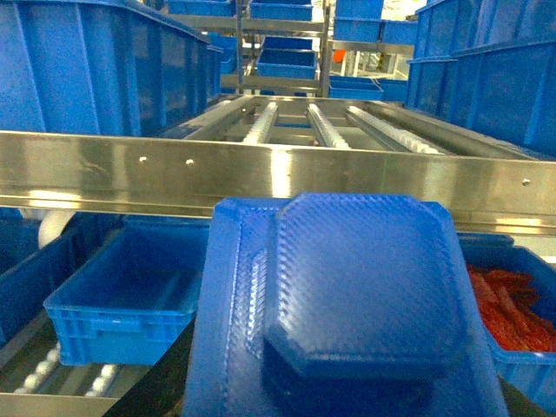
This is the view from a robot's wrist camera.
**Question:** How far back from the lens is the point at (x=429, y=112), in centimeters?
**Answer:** approx. 103.3 cm

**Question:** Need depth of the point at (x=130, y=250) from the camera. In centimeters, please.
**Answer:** approx. 111.4 cm

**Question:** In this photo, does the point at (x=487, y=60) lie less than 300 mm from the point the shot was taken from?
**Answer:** no

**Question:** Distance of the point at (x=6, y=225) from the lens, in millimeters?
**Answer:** approx. 1052 mm

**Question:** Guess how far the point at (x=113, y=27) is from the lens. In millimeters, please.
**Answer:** approx. 380 mm

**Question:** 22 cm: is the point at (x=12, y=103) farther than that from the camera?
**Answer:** yes

